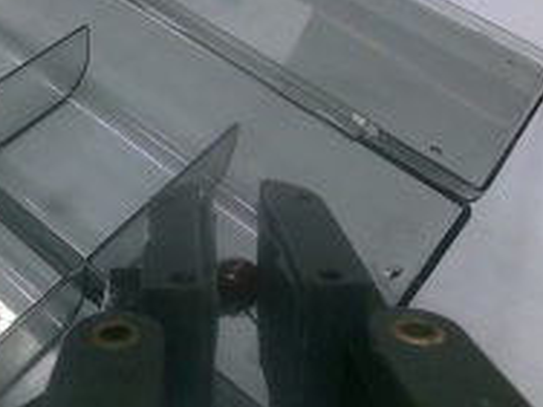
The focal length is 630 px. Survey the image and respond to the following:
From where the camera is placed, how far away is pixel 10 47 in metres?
0.21

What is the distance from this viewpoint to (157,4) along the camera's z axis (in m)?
0.17

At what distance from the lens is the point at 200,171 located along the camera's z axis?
0.17m

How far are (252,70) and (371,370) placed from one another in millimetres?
106

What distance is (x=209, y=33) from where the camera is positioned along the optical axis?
165 millimetres

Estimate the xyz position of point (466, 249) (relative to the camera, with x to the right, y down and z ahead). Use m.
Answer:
(0.056, 0.014, 0.196)

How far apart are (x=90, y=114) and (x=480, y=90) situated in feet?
0.46

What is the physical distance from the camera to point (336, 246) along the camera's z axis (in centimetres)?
8.5

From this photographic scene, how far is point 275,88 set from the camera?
0.522 feet

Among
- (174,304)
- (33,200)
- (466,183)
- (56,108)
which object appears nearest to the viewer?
(174,304)

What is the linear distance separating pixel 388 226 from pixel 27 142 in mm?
110

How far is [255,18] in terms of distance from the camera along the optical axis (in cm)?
23.9

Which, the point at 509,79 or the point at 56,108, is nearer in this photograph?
the point at 56,108

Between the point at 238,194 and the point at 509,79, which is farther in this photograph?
the point at 509,79

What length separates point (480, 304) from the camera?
186 mm

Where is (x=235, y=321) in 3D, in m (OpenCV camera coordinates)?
(-0.010, 0.031, 0.165)

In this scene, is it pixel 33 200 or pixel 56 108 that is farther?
pixel 56 108

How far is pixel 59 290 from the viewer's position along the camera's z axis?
5.46 inches

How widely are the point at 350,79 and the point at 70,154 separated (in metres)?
0.10

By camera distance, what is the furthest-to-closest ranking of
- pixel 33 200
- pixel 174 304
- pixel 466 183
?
1. pixel 33 200
2. pixel 466 183
3. pixel 174 304

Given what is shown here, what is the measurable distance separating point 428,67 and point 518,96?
1.28 inches

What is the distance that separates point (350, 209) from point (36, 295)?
0.295 ft

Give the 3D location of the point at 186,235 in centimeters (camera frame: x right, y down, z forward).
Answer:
(-1.2, 0.5, 9.0)
